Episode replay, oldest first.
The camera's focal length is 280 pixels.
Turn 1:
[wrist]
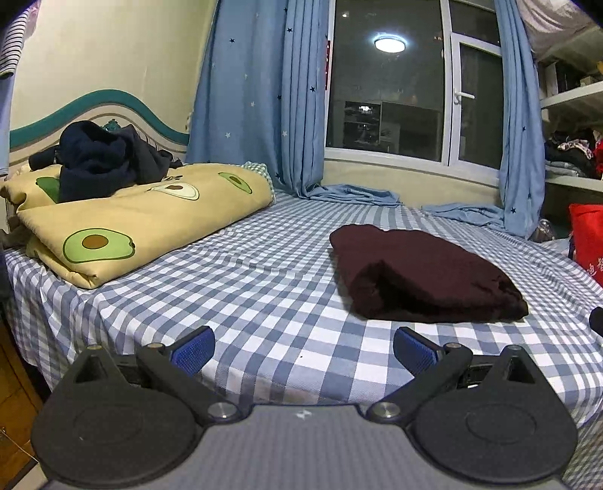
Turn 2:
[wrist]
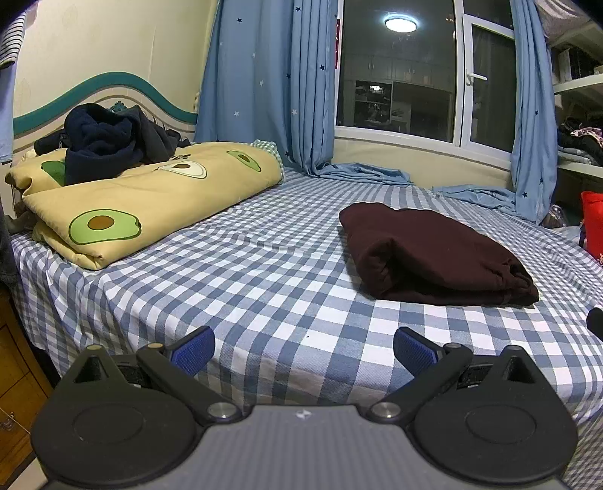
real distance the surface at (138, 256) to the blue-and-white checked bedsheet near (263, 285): 25 centimeters
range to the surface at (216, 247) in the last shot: 50 centimeters
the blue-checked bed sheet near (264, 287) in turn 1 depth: 44 centimeters
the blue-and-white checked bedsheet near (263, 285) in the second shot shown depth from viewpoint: 37 centimeters
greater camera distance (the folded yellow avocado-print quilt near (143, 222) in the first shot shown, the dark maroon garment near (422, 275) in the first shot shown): the folded yellow avocado-print quilt
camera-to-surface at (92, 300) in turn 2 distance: 32 centimeters
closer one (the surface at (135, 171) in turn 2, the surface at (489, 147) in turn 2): the surface at (135, 171) in turn 2
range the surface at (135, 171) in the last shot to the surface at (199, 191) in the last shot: 21 centimeters
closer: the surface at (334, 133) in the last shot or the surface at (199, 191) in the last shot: the surface at (199, 191) in the last shot
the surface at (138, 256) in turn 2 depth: 43 centimeters
